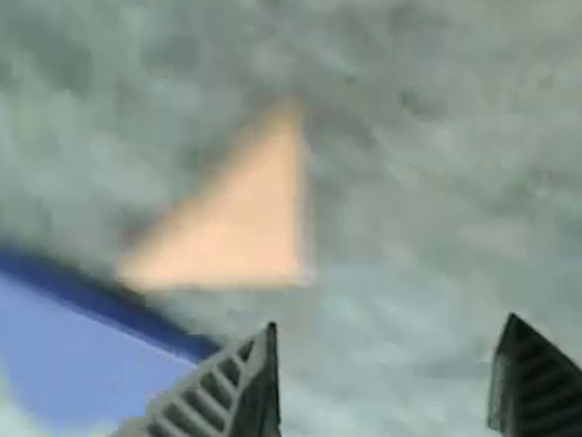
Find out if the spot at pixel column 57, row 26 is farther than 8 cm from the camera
Yes.

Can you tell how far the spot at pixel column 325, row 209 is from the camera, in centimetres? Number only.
15.4

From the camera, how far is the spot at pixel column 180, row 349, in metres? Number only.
0.158

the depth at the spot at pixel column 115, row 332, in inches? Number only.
6.0

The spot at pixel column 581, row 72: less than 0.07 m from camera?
No.

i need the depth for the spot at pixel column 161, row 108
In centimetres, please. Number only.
14.4

